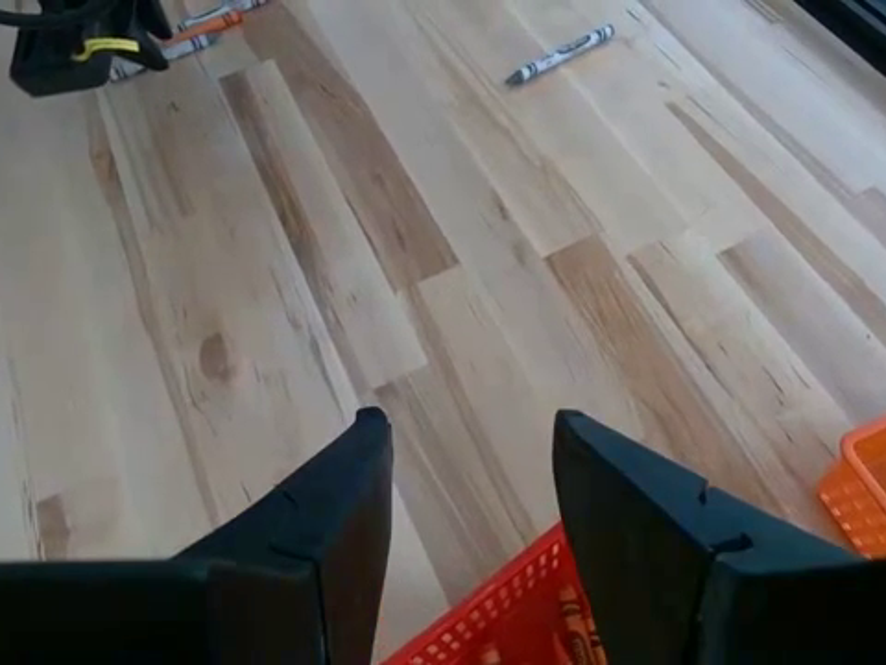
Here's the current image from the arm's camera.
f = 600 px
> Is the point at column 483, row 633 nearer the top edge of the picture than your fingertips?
no
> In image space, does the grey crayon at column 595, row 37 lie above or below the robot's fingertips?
above
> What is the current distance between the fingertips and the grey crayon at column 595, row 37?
16.1 inches
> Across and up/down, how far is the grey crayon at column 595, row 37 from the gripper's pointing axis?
right: 4.4 inches, up: 4.1 inches
